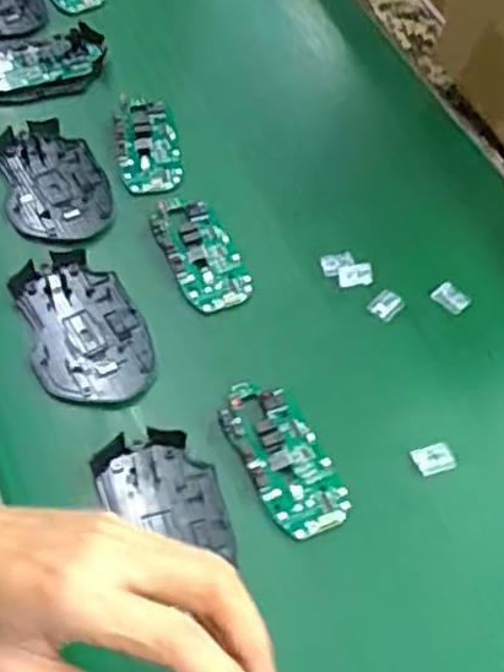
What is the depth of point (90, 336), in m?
0.484
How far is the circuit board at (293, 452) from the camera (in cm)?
44.9
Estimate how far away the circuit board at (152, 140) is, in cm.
56.9
